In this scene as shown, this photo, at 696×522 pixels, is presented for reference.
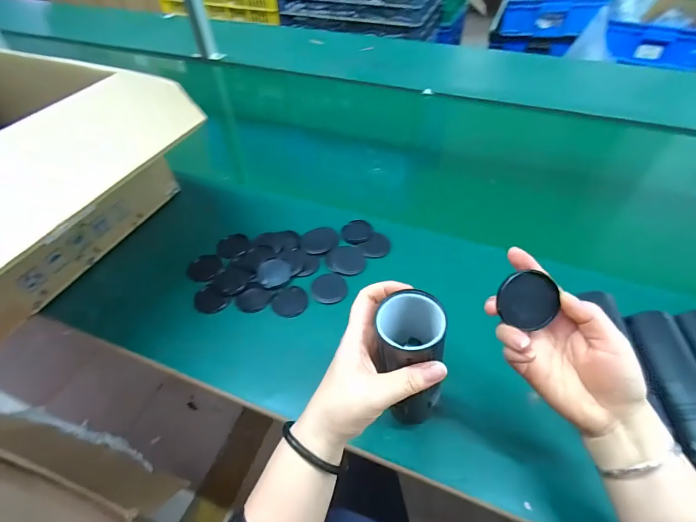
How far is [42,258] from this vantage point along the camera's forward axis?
494 mm

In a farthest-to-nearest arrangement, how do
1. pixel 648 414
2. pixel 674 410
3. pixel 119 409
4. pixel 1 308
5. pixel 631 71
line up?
1. pixel 631 71
2. pixel 119 409
3. pixel 1 308
4. pixel 674 410
5. pixel 648 414

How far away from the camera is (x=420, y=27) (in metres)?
1.56

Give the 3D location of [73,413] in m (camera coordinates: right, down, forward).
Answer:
(-0.854, 0.474, 1.143)

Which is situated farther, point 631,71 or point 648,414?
point 631,71

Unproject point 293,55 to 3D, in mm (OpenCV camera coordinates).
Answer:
(-175, -663, 1182)

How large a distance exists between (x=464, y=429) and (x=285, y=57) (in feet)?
3.88

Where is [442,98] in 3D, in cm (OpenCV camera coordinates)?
(26.8, -46.0, 103.5)

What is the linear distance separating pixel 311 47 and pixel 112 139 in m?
0.90

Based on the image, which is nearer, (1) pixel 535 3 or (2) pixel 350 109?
(2) pixel 350 109

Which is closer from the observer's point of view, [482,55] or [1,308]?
[1,308]

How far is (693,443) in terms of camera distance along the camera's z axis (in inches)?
13.35

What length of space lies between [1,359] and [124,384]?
41.5cm

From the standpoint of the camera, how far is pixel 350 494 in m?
0.55

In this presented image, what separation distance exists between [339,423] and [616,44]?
2.09 m

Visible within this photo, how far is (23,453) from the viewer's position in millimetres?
766

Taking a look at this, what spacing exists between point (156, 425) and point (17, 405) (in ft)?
1.81

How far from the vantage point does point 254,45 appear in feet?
4.03

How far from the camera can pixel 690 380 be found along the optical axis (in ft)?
1.24

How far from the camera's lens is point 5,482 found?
0.74 metres

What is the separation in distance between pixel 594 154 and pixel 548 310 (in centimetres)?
196.4

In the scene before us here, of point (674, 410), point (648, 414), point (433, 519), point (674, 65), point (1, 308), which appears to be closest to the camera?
point (648, 414)

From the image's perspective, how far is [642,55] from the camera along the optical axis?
155.4 centimetres
